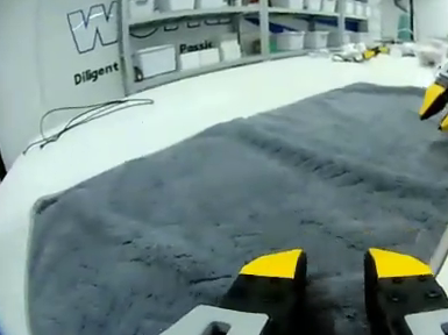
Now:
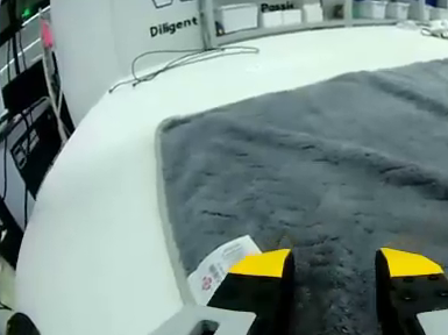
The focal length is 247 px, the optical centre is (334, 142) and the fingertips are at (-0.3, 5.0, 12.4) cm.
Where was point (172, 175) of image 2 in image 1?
[32, 268]
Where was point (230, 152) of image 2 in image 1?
[71, 244]
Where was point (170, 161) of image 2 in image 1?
[33, 251]
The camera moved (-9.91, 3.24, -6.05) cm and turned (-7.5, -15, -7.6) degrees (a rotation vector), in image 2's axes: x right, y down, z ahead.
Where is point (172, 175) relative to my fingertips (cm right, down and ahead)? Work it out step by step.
Same point in image 1: (32, 268)
Lens distortion: too large to triangulate
Depth by eye ≈ 19.6 cm
Right of the camera ≈ -15.2 cm
Down from the camera ≈ 3.1 cm
From the fingertips = (right, down, depth) − fingertips = (-15.2, 3.1, 19.6) − (-0.3, 5.0, 12.4) = (-14.9, -1.9, 7.2) cm
Between the fingers? no
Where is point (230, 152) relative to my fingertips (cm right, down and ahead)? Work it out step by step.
Same point in image 1: (71, 244)
Lens distortion: too large to triangulate
Depth by eye ≈ 22.6 cm
Right of the camera ≈ -10.1 cm
Down from the camera ≈ 1.0 cm
From the fingertips = (right, down, depth) − fingertips = (-10.1, 1.0, 22.6) − (-0.3, 5.0, 12.4) = (-9.8, -4.0, 10.2) cm
Between the fingers? no
